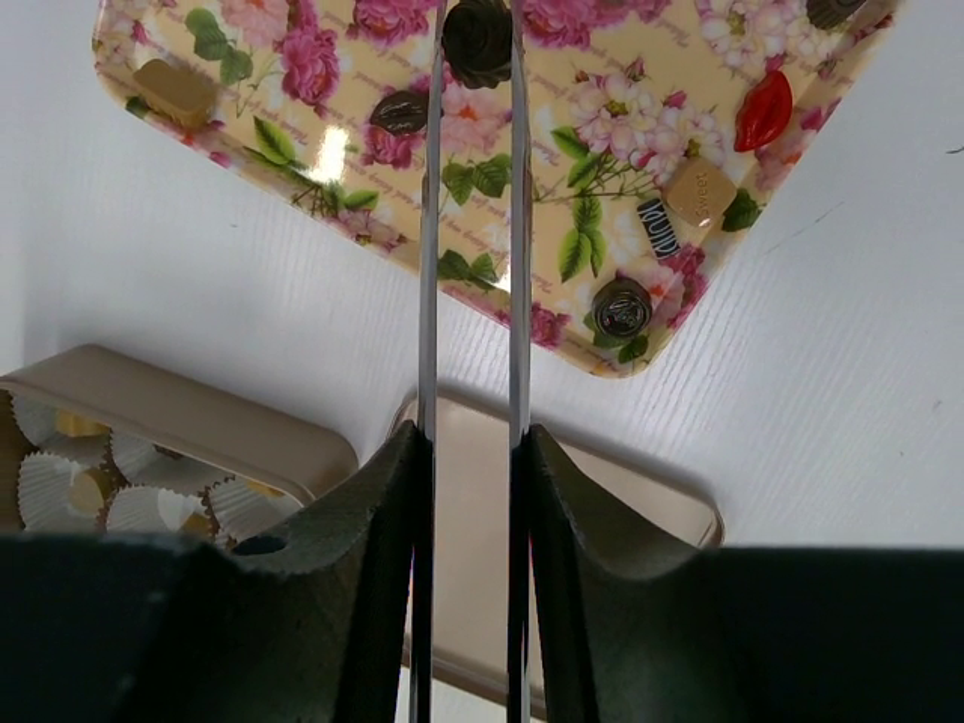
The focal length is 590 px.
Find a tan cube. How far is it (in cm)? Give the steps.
Position in the image: (701, 192)
Endpoints: (674, 174), (724, 211)
Apparent size = √((724 − 674)² + (211 − 174)²) = 62 px
True size ≈ 2.7 cm
Distance from the camera = focal length × true size ÷ apparent size = 590 × 2.7 ÷ 62 = 25.7 cm
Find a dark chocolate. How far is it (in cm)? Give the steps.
Position in the image: (621, 305)
Endpoints: (599, 331), (643, 288)
Apparent size = √((643 − 599)² + (331 − 288)²) = 62 px
True size ≈ 2.8 cm
Distance from the camera = focal length × true size ÷ apparent size = 590 × 2.8 ÷ 62 = 26.6 cm
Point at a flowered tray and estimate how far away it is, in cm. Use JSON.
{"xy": [640, 83], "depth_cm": 24.8}
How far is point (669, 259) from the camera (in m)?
0.272
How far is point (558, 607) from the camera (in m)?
0.076
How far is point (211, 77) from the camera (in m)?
0.272
